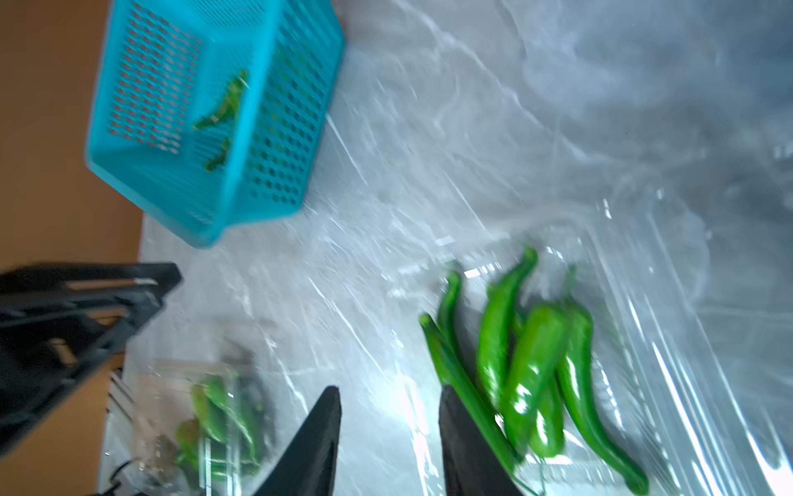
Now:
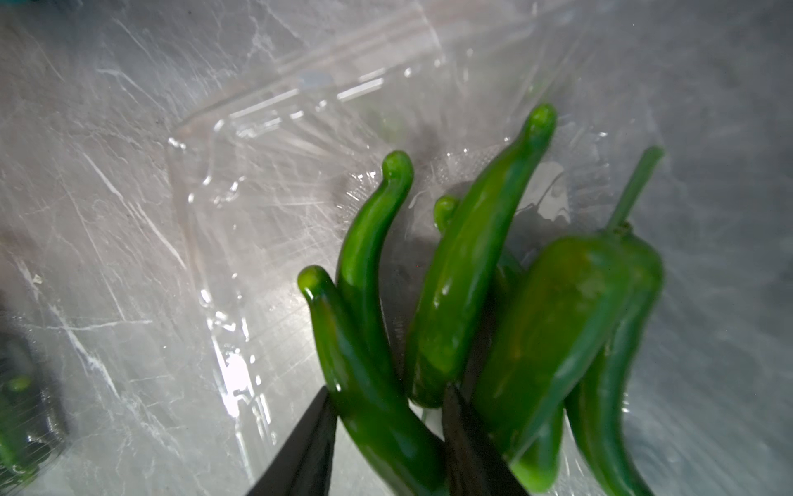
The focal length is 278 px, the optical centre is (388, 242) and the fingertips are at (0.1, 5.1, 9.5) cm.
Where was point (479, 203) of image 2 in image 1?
[501, 294]
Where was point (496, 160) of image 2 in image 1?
[509, 272]
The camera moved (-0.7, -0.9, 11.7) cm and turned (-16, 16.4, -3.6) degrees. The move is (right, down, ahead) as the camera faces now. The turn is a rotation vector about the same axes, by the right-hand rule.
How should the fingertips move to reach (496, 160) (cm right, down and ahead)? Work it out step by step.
Match in image 1: (509, 272)
Lens distortion: small
With the camera's turn undone = (509, 272) rotated by (16, -16.4, 3.6) degrees = (423, 199)
Shift in x = 423 - 496 = -73 px
Pixels from centre = 423 - 388 = 35 px
Depth = (focal length * move right - pixels from centre * move ahead) / shift = (278 * (-0.7) - 35 * 11.7) / (-73) = (-194.6 - 409.5) / (-73) = -604.1 / (-73) = 8.3 cm
Right of the camera = (x - centre x) * depth / focal length = (496 - 388) * 8.3 / 278 = 3.2 cm
Down from the camera = (y - centre y) * depth / focal length = (160 - 242) * 8.3 / 278 = -2.4 cm
From the fingertips = (right, down, depth) - fingertips = (3.2, -2.4, 8.3) - (0.1, 5.1, 9.5) = (3.1, -7.5, -1.2) cm
Between the fingers? no
